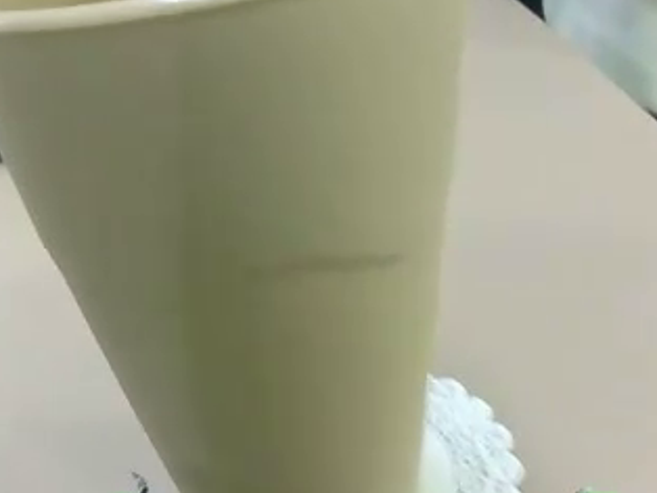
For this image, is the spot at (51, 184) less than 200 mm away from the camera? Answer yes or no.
yes

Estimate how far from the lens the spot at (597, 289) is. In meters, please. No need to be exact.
0.27 m

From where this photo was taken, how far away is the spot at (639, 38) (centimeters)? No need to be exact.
56 cm

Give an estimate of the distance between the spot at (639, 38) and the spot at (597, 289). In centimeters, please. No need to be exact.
38 cm

